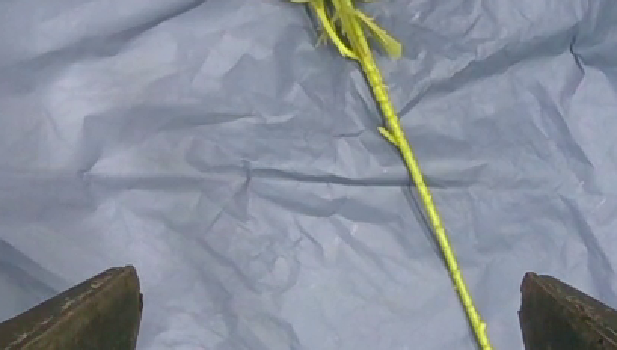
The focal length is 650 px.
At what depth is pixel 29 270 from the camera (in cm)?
31.6

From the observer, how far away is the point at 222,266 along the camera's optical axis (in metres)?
0.34

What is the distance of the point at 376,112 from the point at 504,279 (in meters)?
0.12

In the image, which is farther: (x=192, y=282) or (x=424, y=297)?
(x=424, y=297)

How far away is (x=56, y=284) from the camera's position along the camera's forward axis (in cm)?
31.8

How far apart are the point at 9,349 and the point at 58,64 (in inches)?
10.31

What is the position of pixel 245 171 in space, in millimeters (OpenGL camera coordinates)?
(-33, 2, -345)

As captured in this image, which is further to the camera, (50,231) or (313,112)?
(313,112)

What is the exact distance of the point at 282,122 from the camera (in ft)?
1.16

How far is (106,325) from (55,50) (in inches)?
9.39

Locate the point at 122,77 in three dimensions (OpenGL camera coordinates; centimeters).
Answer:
(-9.4, 4.9, -33.7)

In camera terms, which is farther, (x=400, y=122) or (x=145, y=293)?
(x=400, y=122)

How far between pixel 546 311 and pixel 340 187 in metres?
0.23

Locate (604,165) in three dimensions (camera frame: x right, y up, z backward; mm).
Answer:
(184, 6, -396)

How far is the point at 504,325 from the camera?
371 millimetres

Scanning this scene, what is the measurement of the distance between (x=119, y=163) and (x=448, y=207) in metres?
0.18

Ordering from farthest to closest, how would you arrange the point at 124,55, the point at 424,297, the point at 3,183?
the point at 424,297, the point at 124,55, the point at 3,183

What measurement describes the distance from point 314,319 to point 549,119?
0.19 m

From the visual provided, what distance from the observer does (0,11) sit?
1.073 feet

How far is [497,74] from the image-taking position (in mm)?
382

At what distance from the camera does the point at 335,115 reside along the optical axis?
0.36 m

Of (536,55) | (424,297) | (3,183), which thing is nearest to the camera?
(3,183)

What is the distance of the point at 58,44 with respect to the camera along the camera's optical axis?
332 mm
